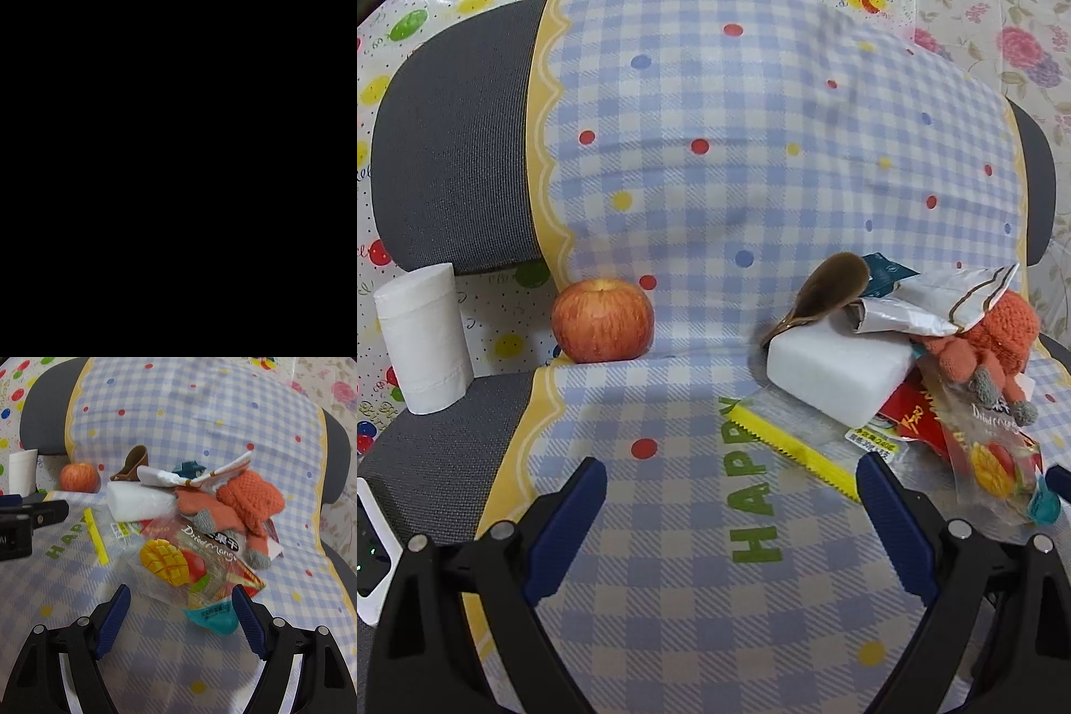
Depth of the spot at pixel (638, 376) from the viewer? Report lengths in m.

0.236m.

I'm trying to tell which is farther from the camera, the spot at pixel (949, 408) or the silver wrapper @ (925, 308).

The silver wrapper @ (925, 308).

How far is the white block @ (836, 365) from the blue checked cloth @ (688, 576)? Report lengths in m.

0.129m.

